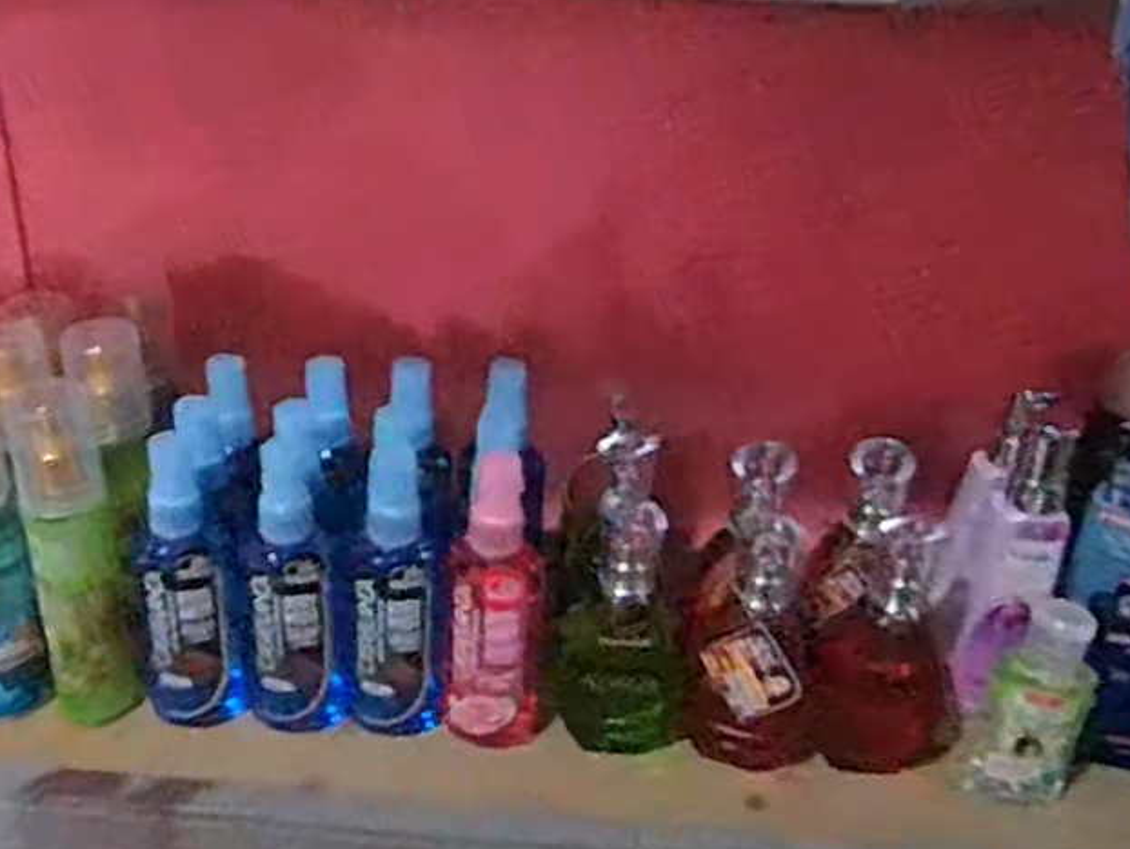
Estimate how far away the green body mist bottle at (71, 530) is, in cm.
51.3
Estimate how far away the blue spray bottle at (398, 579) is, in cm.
51.4
